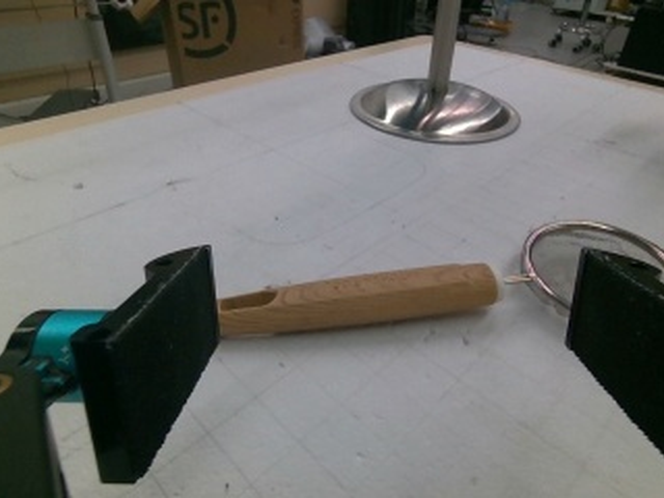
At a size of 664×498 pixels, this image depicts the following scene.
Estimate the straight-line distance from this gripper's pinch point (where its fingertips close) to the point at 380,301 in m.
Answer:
0.07

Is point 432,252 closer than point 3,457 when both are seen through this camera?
No

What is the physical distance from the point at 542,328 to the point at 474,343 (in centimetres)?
3.4

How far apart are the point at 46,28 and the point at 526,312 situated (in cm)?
188.3

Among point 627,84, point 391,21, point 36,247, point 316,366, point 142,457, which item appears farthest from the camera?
point 391,21

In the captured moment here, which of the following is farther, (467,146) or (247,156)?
(467,146)

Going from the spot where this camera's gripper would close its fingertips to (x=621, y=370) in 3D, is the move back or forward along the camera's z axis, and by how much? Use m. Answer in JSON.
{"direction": "back", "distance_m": 0.034}

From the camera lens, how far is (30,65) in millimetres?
1591

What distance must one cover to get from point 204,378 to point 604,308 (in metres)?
0.14

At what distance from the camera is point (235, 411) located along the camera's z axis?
15.8 centimetres

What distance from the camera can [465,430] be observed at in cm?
15.3

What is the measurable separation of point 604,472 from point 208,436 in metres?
0.13

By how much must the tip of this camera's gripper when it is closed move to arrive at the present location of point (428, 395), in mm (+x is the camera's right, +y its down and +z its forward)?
(22, 47, 52)

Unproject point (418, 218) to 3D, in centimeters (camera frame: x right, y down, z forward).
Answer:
(5.0, -1.8, 26.1)

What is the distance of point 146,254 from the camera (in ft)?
0.75

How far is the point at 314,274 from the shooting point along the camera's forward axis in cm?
21.8

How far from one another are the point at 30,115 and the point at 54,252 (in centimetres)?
203.1

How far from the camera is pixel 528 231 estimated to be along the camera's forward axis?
0.25m

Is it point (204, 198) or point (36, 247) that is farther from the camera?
point (204, 198)

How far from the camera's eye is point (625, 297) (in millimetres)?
79

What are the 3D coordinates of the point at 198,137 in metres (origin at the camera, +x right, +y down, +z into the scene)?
(-0.100, -0.084, 0.342)

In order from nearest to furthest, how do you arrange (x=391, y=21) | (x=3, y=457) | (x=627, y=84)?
(x=3, y=457) → (x=627, y=84) → (x=391, y=21)

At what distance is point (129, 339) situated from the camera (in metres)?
0.07

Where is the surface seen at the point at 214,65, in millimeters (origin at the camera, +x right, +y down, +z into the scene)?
(-432, -680, 1679)

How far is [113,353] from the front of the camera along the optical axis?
6.3 cm

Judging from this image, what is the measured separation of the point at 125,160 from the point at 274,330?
19.6cm

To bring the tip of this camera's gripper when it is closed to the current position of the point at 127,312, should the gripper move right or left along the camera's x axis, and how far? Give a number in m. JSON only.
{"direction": "left", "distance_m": 0.045}
